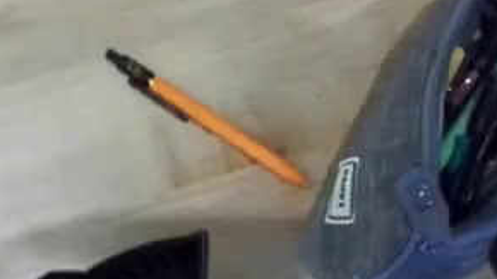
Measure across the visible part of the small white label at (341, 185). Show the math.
True span ~ 3.7 cm
Endpoints: (338, 222), (344, 159)
Apparent span = sqrt((344 - 338)**2 + (222 - 159)**2) = 63 px
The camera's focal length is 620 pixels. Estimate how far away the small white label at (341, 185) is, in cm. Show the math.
Distance = focal length * true span / apparent span = 620 * 3.7 / 63 = 36.4 cm
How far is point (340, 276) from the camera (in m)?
0.341
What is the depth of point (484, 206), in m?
0.324
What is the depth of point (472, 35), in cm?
37.1
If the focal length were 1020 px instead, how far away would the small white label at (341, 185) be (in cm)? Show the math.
Distance = focal length * true span / apparent span = 1020 * 3.7 / 63 = 59.9 cm
